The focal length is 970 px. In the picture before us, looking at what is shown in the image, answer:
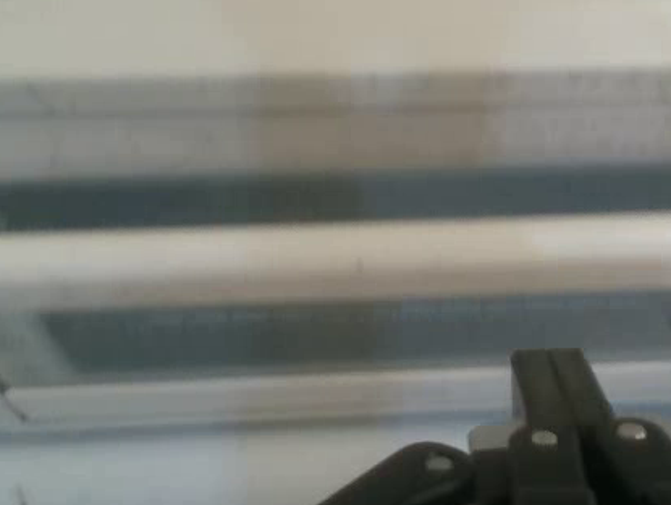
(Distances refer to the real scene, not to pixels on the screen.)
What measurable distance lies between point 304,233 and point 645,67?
112mm

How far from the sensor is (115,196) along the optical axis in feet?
1.072

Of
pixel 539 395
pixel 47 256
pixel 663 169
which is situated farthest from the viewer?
pixel 663 169

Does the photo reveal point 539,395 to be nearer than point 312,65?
Yes

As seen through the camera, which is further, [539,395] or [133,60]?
[133,60]

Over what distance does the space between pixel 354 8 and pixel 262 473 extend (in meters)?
0.311

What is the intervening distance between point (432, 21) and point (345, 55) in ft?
0.094

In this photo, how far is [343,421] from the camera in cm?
54.7

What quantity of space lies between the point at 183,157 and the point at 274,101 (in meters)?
0.039

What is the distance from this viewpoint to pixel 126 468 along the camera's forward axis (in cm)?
53.6

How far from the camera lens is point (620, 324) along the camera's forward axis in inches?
19.70

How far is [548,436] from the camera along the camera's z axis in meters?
0.137

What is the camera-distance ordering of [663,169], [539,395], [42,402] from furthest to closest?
1. [42,402]
2. [663,169]
3. [539,395]

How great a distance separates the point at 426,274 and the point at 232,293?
0.056 m

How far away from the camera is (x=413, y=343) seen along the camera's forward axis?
51.0 cm

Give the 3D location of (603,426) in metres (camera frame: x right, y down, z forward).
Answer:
(0.039, 0.025, 0.141)

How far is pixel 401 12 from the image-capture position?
292 millimetres

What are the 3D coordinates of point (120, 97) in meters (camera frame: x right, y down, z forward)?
(-0.062, -0.045, 0.288)

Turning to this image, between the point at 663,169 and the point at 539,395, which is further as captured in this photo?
the point at 663,169

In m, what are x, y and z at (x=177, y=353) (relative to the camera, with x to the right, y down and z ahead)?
(-0.079, 0.051, 0.493)

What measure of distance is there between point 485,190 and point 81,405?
266 millimetres

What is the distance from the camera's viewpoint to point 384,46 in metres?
0.287

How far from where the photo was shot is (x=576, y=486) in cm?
11.9
